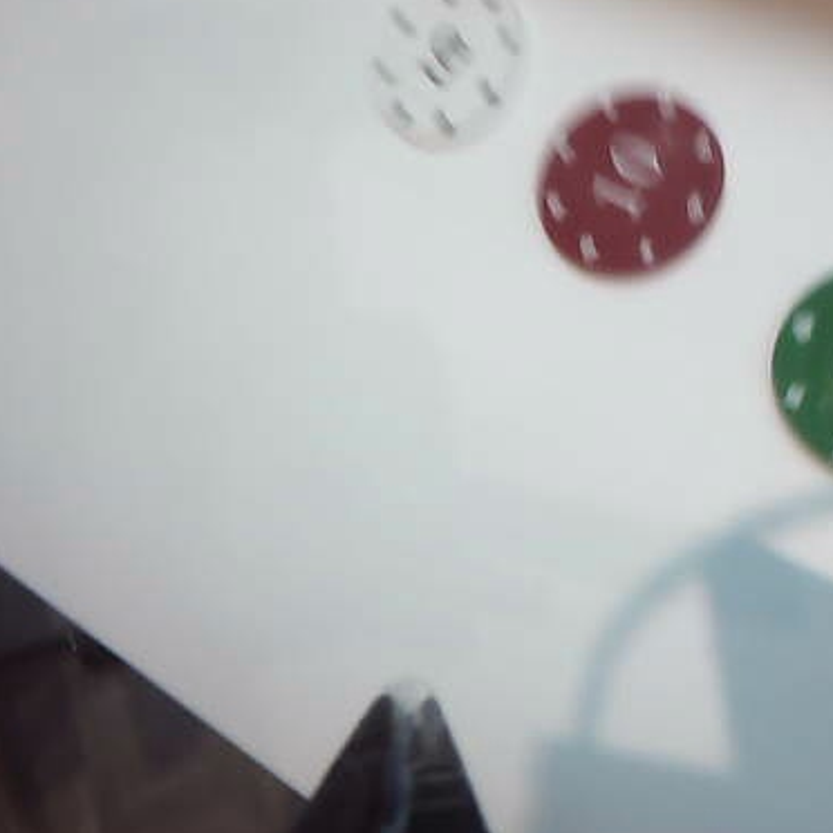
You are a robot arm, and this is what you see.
Query: How far left or right should I steer the arm to line up with the dark red chip at 630,193?
Result: right by 3.2 cm
Query: how far do the fingers have to go forward to get to the dark red chip at 630,193
Result: 12.3 cm
